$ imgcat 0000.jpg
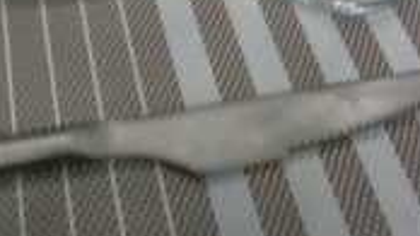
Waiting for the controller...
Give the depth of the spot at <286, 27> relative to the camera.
0.176 m
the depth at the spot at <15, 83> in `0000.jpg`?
0.159 m
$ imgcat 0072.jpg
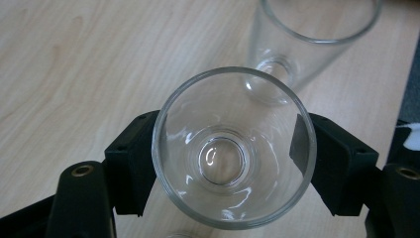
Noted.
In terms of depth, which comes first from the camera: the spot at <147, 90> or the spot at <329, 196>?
the spot at <329, 196>
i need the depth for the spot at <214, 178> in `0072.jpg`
0.184 m
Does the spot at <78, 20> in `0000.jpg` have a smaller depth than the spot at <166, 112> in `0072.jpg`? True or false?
false
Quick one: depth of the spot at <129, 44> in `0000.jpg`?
0.169 m
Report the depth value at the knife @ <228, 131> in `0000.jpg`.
0.151 m
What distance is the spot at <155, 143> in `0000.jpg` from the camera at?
0.148 m
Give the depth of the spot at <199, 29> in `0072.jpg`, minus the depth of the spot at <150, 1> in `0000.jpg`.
0.057 m
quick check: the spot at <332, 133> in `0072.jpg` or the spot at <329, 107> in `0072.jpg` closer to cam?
the spot at <332, 133> in `0072.jpg`
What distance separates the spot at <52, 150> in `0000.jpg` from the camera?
0.144 m
